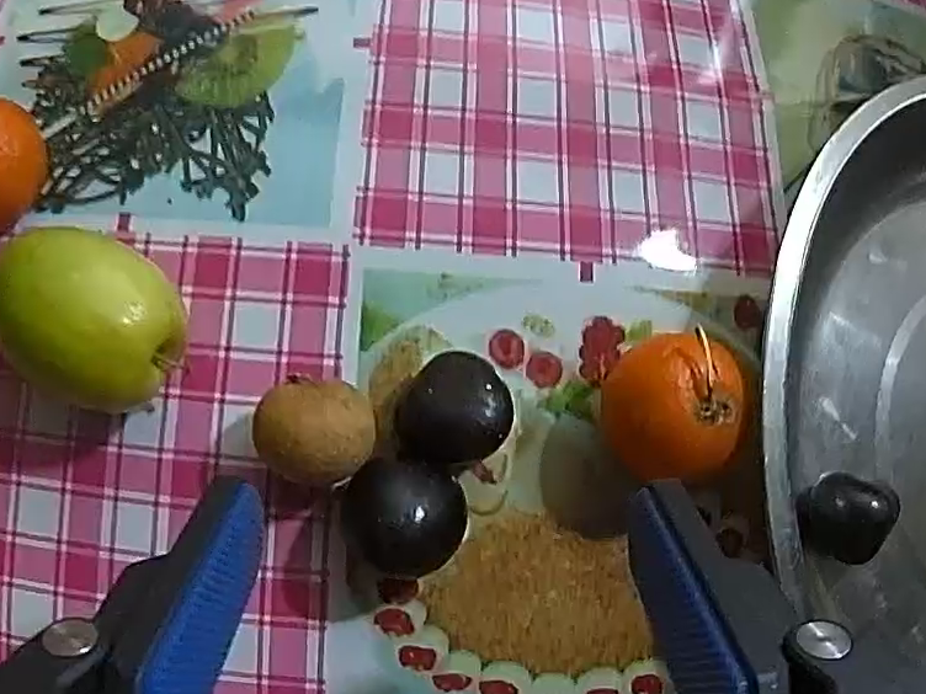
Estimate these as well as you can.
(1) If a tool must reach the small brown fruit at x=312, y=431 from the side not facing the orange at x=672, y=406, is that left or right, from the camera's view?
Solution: left
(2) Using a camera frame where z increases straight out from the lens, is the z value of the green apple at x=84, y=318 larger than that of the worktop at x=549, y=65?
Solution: no
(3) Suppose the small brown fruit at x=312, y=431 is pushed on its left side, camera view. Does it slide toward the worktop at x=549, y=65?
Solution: yes
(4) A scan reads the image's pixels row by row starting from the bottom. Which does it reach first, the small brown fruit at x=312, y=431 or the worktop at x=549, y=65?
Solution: the small brown fruit
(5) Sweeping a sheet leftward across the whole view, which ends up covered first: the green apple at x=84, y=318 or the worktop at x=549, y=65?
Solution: the worktop
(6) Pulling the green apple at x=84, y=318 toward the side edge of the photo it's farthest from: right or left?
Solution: right
